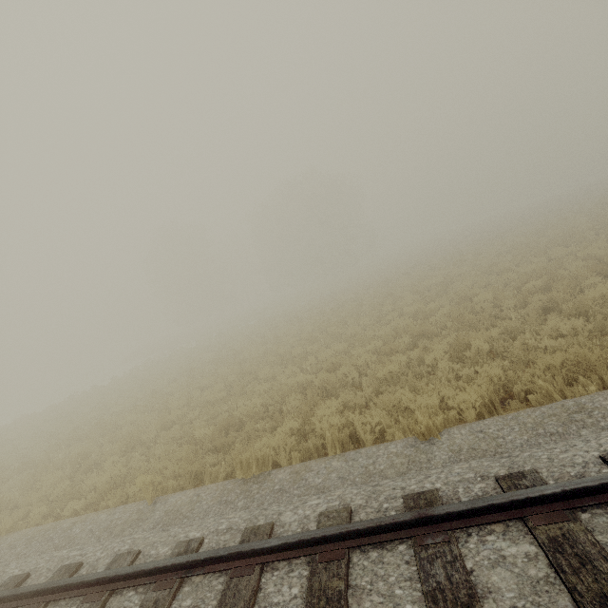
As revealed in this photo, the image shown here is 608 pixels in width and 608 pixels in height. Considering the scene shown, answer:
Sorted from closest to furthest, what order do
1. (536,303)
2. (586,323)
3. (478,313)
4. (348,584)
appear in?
1. (348,584)
2. (586,323)
3. (536,303)
4. (478,313)

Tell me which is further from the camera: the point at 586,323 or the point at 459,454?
the point at 586,323

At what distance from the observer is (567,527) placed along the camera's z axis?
2.73 metres

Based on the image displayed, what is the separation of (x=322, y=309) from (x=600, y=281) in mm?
15364

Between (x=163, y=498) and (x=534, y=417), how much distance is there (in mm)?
6690

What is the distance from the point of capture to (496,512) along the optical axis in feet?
10.00

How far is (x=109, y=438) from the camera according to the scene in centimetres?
1105

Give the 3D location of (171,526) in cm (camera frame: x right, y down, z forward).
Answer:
(-217, 365, 498)

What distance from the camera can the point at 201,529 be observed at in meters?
4.50

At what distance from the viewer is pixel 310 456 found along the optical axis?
20.4 feet

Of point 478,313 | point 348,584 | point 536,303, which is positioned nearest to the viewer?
point 348,584

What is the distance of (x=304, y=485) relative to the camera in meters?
4.80

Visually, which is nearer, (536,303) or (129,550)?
(129,550)

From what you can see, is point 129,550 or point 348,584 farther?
point 129,550

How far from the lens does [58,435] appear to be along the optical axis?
46.6 ft

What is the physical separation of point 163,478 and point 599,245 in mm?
16837

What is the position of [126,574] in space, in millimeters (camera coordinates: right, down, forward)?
(-2258, 3445, 3875)

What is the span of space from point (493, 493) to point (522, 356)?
432cm

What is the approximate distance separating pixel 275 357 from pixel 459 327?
7.78m

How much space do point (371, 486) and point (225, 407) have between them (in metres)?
7.13

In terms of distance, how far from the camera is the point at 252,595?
3182 mm

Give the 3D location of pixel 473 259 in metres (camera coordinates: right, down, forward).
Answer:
(10.38, -2.70, 18.61)
